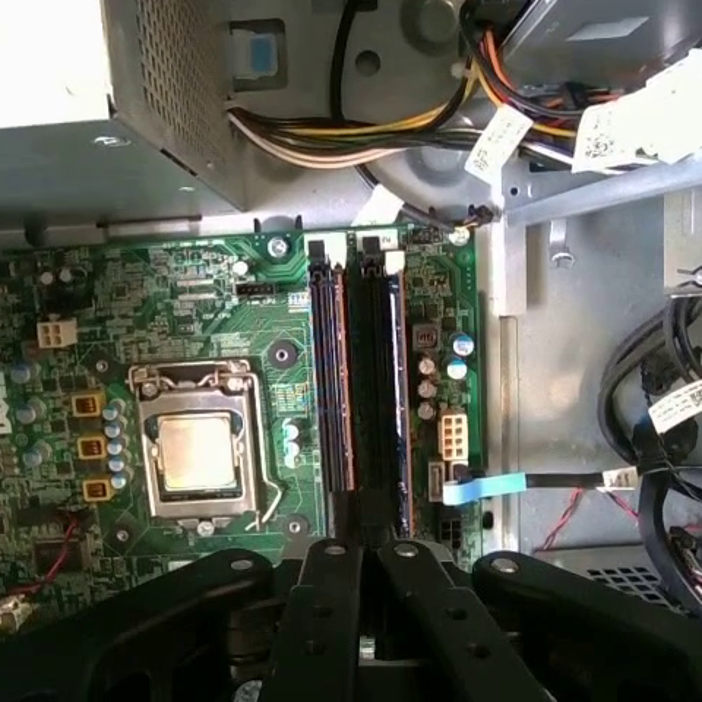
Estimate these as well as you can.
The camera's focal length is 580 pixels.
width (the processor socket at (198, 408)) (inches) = 2
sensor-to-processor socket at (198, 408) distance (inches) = 9
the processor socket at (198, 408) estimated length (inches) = 3
